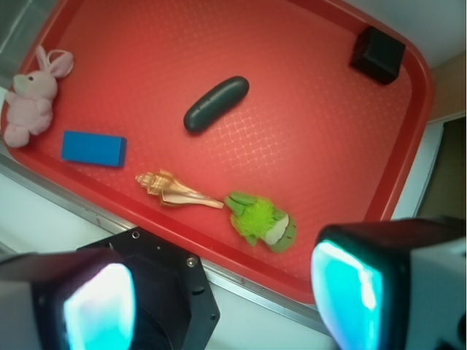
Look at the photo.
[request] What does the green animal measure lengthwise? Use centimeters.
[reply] about 7.0 cm
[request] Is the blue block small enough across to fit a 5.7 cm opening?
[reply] yep
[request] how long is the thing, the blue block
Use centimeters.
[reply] about 6.1 cm
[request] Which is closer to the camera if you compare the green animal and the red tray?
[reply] the green animal
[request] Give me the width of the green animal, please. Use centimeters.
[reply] about 3.9 cm
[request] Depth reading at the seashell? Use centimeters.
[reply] about 21.4 cm
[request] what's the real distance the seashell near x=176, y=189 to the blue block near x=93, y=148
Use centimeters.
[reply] about 9.1 cm
